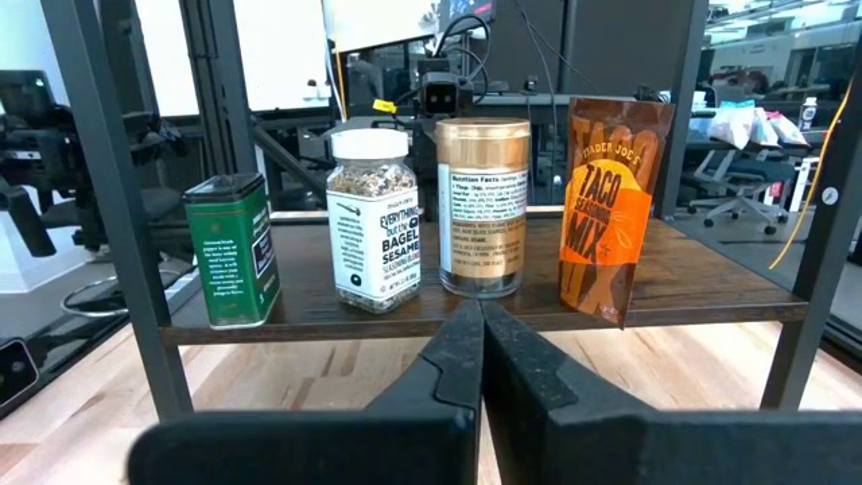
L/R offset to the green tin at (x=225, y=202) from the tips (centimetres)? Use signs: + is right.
-13.2
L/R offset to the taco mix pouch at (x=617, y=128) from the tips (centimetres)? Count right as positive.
+8.5
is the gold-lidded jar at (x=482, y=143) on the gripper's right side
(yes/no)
Yes.
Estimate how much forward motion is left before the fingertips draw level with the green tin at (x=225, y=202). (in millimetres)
144
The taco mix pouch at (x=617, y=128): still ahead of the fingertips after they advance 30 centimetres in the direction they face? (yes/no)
No.
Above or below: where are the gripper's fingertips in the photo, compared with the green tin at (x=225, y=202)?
Below.
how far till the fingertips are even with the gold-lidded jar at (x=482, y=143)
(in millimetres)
169
